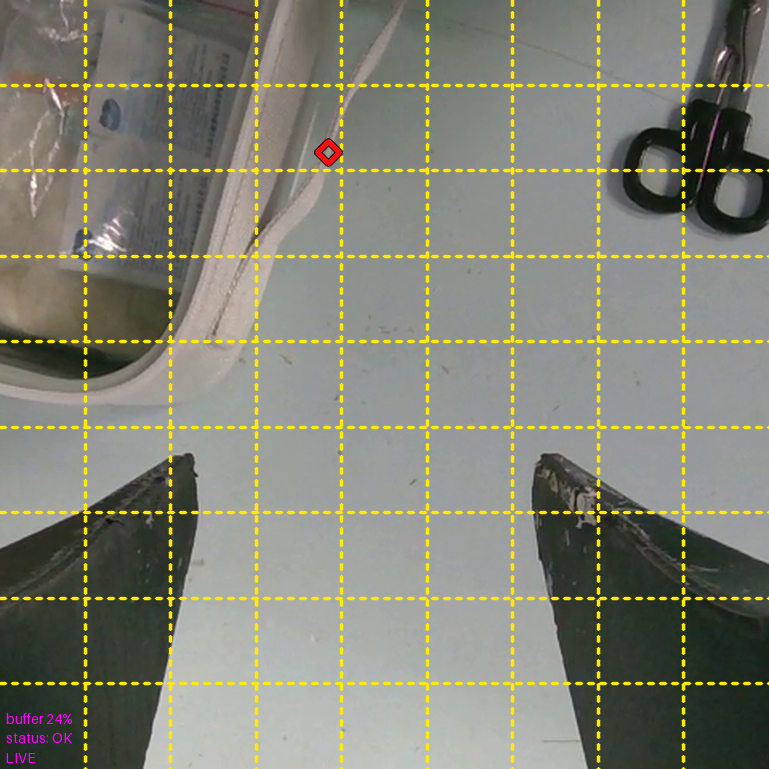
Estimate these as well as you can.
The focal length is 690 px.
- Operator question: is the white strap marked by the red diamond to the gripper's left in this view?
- Yes
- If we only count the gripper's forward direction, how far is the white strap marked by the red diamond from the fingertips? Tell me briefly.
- 5.0 inches along the approach axis.
